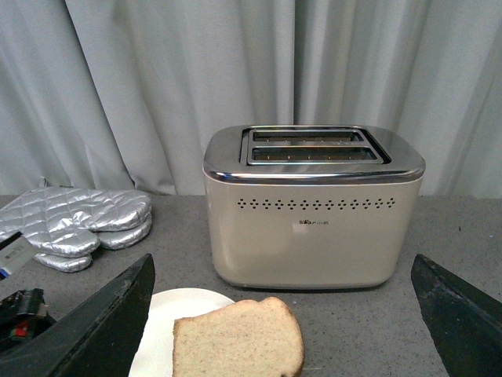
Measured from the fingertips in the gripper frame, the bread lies 0.010m to the left, 0.230m down and 0.133m forward.
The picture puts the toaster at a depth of 0.335m.
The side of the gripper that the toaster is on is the right.
